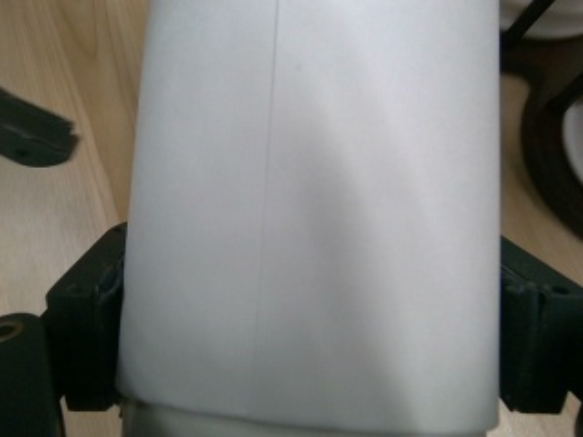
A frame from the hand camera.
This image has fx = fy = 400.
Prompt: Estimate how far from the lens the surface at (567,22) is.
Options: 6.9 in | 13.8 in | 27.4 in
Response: 6.9 in

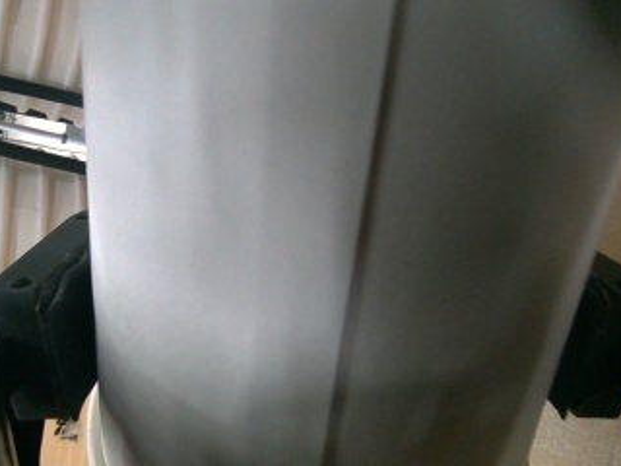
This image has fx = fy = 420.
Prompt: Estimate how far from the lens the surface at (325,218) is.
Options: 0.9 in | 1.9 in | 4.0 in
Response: 1.9 in

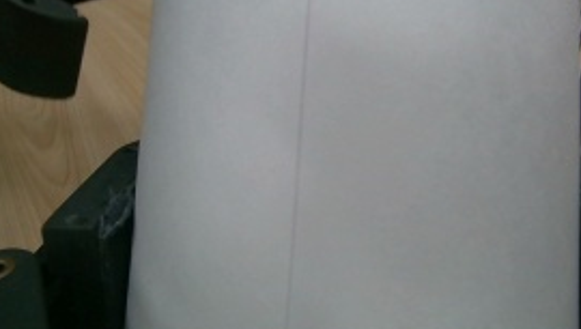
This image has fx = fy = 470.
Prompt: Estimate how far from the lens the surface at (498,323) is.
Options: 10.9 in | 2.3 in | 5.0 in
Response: 2.3 in

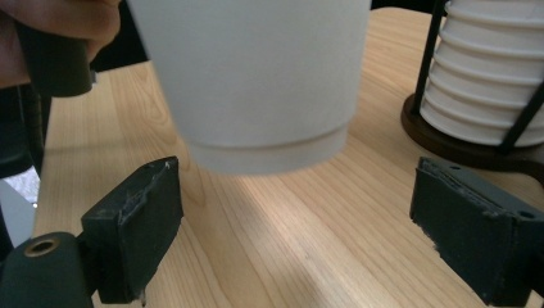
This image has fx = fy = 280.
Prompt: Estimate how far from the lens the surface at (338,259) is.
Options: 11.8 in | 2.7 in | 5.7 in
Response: 5.7 in

